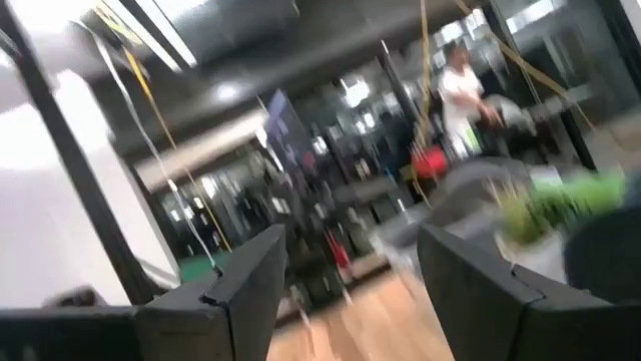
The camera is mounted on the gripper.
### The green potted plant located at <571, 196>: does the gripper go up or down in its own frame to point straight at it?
down

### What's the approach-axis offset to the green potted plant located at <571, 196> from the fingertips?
7.9 in

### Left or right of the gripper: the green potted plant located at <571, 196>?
right

